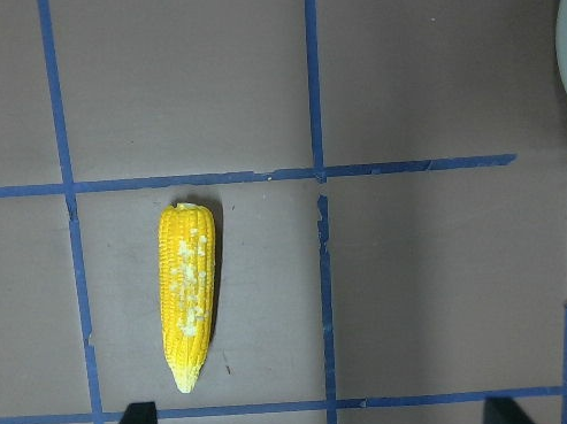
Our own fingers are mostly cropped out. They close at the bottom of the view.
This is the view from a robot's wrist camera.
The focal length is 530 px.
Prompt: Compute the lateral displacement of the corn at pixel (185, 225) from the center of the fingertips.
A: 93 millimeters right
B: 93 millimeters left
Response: B: 93 millimeters left

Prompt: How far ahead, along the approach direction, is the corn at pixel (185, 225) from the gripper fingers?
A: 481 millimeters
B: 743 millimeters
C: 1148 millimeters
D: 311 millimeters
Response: D: 311 millimeters

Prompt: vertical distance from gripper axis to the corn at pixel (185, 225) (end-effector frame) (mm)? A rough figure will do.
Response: 19 millimeters up.

